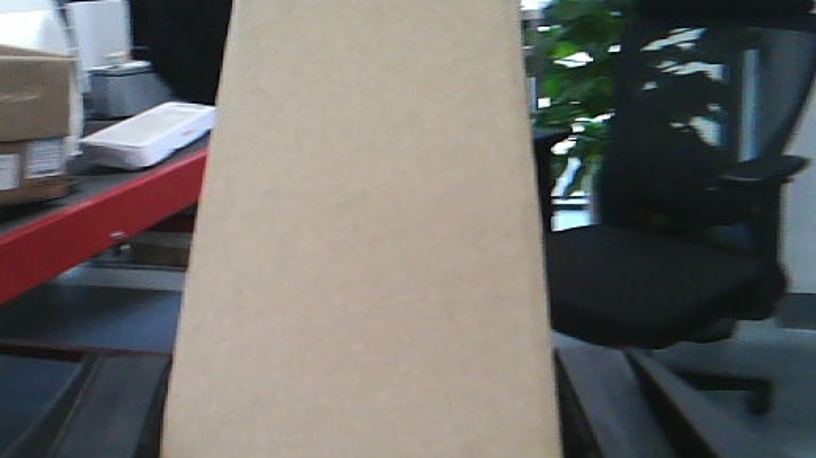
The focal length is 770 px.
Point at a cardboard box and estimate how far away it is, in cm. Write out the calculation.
Location: (367, 234)
Edges: (198, 216), (539, 216)
Span in the image = 539 − 198 = 341 px
Real span ≈ 4.3 cm
Distance from the camera = focal length × real span / span in the image = 770 × 4.3 / 341 = 9.7 cm
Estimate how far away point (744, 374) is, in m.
2.108
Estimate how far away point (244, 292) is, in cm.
9.3
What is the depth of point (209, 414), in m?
0.089
